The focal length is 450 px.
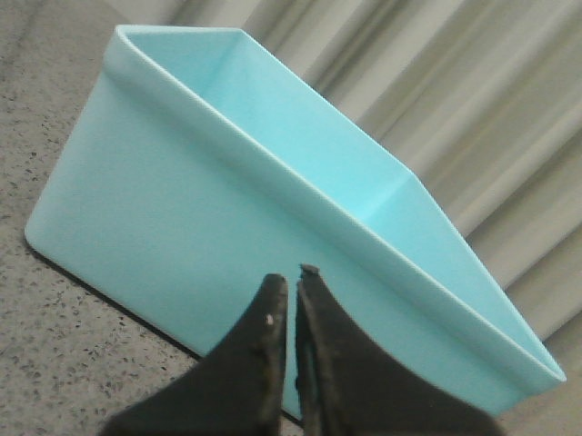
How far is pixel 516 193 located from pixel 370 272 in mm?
613

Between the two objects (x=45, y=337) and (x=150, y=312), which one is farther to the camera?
(x=150, y=312)

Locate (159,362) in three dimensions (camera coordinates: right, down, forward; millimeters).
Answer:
(-58, 72, 198)

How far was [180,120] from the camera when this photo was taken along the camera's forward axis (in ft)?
0.522

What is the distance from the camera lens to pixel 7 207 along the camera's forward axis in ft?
0.678

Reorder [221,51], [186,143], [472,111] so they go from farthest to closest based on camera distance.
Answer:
[472,111], [221,51], [186,143]

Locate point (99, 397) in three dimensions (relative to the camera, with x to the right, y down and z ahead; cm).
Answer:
(-7.1, 7.3, 16.7)

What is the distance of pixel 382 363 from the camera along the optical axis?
0.229 ft

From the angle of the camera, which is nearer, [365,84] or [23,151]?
[23,151]

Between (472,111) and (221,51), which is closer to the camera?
(221,51)

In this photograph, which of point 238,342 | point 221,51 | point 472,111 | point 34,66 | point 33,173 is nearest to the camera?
point 238,342

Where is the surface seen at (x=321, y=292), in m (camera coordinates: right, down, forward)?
(0.007, 0.020, 0.099)

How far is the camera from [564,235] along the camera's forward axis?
0.687 metres

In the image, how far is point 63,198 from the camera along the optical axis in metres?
0.178

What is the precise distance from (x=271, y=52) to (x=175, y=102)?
501mm

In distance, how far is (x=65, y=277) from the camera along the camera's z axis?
199mm

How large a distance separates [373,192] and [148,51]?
0.309 meters

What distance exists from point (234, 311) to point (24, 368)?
0.078 m

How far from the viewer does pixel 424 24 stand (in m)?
0.585

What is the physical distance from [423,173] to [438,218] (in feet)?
0.923

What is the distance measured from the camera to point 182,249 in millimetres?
182

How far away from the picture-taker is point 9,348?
158 millimetres

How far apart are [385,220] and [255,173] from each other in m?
0.312
